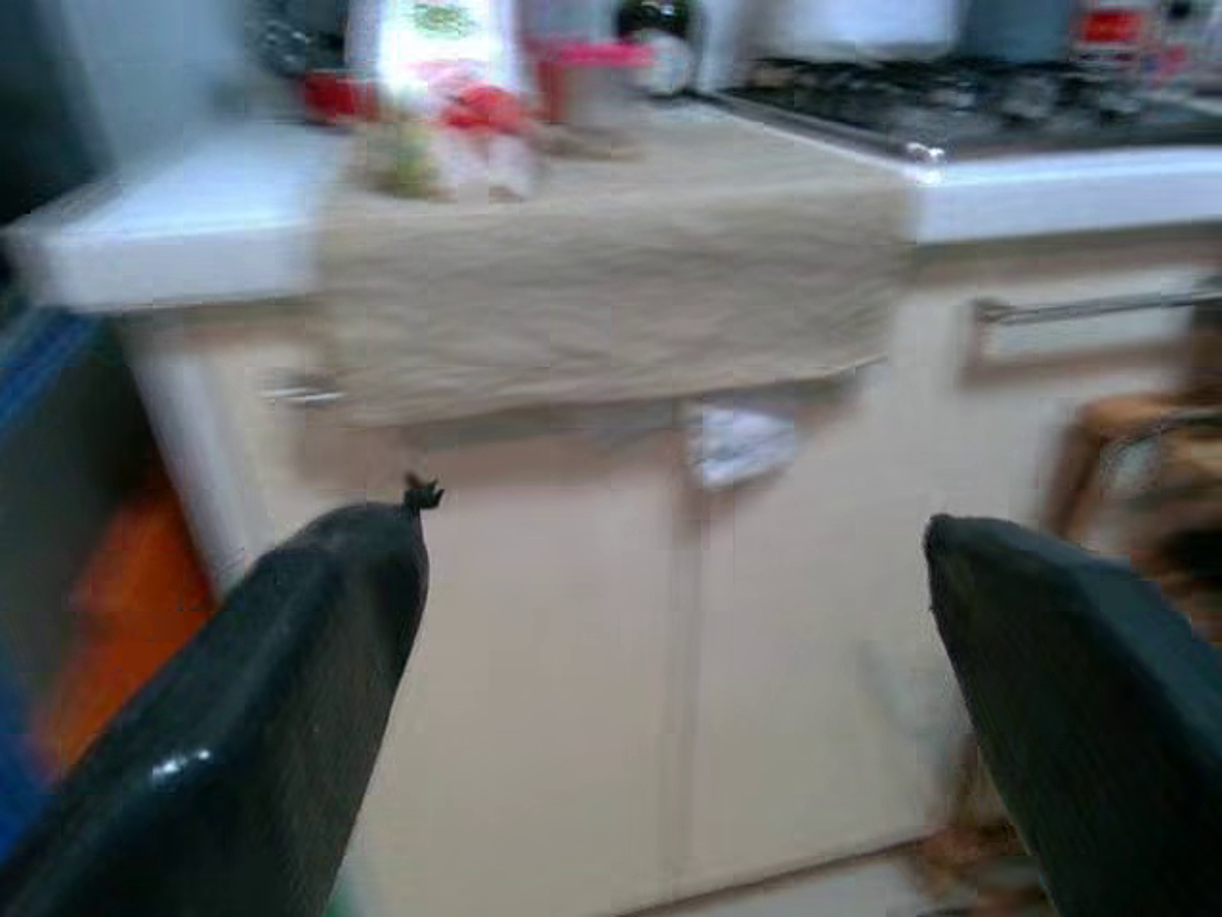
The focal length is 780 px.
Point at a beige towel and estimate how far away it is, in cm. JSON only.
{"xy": [736, 258], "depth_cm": 42.6}
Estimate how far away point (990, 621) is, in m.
0.09
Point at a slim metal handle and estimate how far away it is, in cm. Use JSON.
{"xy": [990, 310], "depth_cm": 51.2}
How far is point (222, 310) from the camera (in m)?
0.39
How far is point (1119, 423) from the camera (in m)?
0.55
